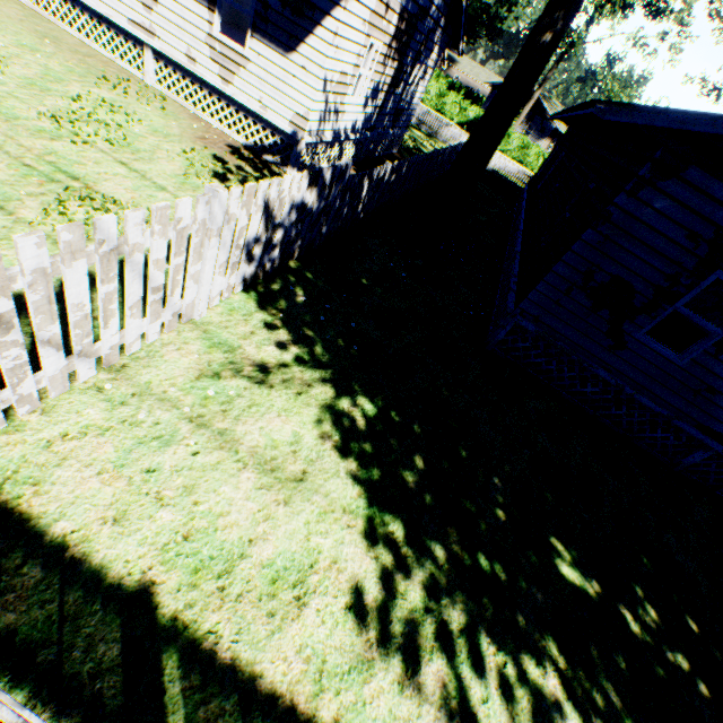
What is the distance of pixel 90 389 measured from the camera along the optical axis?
3971 millimetres

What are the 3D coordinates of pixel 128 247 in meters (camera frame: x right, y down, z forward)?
(-2.18, -1.06, 3.38)

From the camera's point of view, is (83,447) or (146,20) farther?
(146,20)

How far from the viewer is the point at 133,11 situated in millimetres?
9617

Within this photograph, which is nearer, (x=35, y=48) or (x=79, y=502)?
(x=79, y=502)

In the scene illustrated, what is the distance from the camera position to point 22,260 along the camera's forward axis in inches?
102

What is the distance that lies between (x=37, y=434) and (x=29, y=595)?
4.70 ft

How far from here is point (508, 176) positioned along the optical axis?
26.8 meters

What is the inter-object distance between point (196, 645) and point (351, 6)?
11.7m

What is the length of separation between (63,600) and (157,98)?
1234 cm

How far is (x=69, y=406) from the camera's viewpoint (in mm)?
3762

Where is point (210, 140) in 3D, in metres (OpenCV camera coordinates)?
(-4.08, -5.98, 9.78)

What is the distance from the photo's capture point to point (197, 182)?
26.1 ft

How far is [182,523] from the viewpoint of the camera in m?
3.47

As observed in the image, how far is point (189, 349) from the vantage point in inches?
192

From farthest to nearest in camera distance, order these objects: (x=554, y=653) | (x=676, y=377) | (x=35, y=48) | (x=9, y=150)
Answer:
(x=35, y=48) > (x=676, y=377) > (x=9, y=150) > (x=554, y=653)

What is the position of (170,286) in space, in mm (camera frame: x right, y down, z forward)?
(-2268, -890, 4281)

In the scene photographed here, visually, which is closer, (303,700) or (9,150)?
(303,700)

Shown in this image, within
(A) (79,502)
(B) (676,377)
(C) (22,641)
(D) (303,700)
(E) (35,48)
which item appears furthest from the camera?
(E) (35,48)

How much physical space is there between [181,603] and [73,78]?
12.1 metres

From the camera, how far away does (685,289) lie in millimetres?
6387

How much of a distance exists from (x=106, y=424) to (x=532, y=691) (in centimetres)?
526

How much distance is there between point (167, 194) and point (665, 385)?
10.7 m
